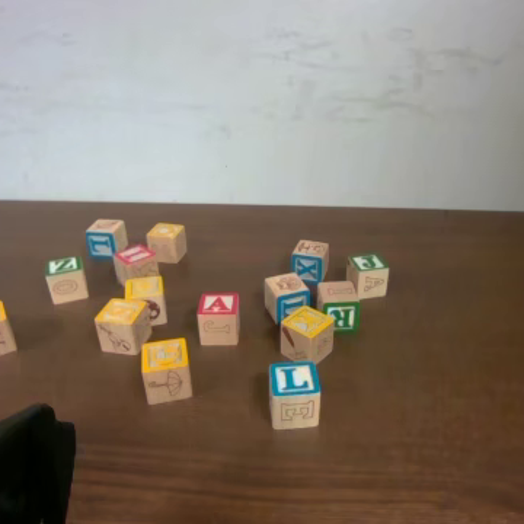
[request] In this photo, which way should my eyes move to go from the yellow block @ 165,355 to the cube @ 293,376, left or right?
[reply] Right.
[request] If the cube @ 293,376 is dragged toward the yellow block @ 165,355, which side of the cube @ 293,376 leads, left or right?
[reply] Left.
